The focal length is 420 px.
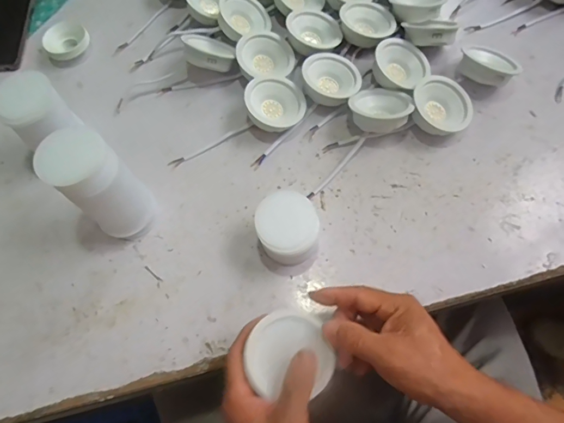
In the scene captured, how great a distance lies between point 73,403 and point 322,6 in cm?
54.1

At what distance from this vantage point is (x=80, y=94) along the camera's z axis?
0.53 meters

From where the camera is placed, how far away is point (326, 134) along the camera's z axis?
19.47 inches

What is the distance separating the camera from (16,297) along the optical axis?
438mm

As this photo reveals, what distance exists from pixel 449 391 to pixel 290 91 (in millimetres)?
353

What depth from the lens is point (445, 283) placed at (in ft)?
1.37

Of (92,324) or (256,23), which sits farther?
(256,23)

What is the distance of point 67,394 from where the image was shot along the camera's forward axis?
1.308ft

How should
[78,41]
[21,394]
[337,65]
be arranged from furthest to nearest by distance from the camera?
[78,41], [337,65], [21,394]

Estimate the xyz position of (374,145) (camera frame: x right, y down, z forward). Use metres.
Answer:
(0.107, -0.077, 0.484)

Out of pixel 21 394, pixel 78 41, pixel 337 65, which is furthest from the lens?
pixel 78 41

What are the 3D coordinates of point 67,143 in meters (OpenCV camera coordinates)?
(-0.189, -0.060, 0.367)

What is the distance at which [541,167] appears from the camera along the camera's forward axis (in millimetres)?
459

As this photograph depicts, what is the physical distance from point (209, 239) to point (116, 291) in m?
0.11

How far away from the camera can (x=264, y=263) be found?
17.22 inches

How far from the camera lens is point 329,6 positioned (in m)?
0.56

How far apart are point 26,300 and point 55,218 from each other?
0.09 meters

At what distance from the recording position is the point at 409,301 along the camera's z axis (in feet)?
1.13

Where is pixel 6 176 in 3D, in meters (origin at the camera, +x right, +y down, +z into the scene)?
(-0.329, -0.041, 0.498)

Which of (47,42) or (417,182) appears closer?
(417,182)

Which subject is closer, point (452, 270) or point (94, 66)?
point (452, 270)

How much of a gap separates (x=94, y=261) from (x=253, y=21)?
36.3 cm

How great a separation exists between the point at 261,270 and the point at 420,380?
0.616 ft
